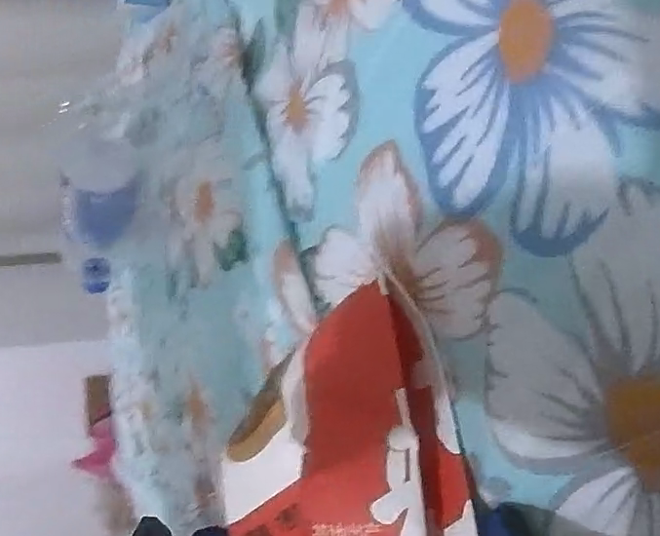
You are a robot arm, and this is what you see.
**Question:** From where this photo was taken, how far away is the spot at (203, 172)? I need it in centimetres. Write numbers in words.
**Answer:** Twenty-seven centimetres.

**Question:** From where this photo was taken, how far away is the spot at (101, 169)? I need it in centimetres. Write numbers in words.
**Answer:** Forty-one centimetres.

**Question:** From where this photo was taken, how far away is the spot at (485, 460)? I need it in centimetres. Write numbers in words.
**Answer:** Eleven centimetres.

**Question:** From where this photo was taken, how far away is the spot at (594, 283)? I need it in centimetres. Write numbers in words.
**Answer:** Nine centimetres.

